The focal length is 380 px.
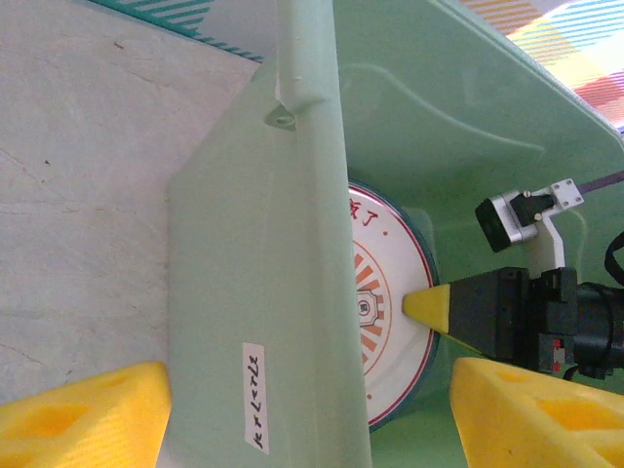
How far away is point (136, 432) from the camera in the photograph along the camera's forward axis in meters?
0.08

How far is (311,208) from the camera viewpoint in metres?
0.10

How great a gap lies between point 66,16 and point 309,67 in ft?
0.78

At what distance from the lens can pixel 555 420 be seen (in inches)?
2.49

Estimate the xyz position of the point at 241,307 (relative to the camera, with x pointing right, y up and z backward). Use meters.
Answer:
(-0.026, -0.029, -0.153)

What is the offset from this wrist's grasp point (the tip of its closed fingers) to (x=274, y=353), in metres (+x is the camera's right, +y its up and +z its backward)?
(-0.012, -0.004, -0.036)

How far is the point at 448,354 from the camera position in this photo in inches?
16.71

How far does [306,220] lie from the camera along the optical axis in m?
0.11

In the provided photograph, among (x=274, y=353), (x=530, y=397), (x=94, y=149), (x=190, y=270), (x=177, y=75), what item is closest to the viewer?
(x=530, y=397)

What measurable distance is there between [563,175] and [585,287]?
12.2 cm

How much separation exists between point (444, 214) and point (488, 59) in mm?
259

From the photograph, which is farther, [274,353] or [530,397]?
[274,353]

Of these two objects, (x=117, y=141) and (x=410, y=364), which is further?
(x=410, y=364)

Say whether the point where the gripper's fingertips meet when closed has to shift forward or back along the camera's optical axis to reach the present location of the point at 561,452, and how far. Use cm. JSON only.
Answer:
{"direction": "back", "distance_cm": 3.7}

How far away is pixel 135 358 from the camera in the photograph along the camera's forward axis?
0.24 meters

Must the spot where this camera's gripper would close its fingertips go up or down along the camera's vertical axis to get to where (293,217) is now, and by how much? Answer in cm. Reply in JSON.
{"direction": "up", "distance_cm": 4.1}

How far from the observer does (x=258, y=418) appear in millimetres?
138

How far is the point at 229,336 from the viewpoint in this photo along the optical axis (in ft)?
0.54

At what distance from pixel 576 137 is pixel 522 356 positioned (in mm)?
185

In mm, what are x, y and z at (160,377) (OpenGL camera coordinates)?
(-34, -33, -88)

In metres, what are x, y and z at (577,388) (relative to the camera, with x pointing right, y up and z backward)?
(0.052, -0.029, -0.072)

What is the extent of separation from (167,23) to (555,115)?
0.988 feet

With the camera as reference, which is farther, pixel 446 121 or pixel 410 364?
pixel 410 364

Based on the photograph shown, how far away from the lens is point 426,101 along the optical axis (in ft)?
0.75

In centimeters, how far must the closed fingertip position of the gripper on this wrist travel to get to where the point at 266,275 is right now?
4.9

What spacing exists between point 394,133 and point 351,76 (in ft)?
0.25

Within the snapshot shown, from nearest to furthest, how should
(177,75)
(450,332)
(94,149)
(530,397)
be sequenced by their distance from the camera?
(530,397) < (94,149) < (450,332) < (177,75)
